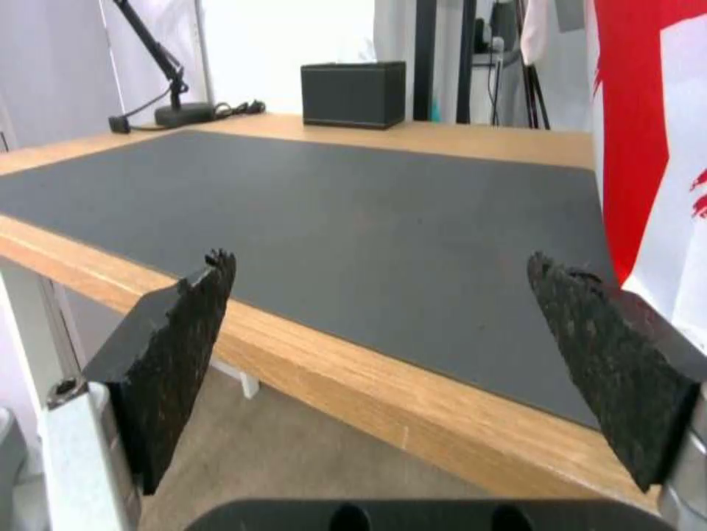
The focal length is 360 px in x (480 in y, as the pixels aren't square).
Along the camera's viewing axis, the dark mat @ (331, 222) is 41.0 cm out.
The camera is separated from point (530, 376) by 22.1 cm.
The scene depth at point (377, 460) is 121.4 cm.
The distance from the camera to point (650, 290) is 20.3 cm.
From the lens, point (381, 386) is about 22.2 cm away.
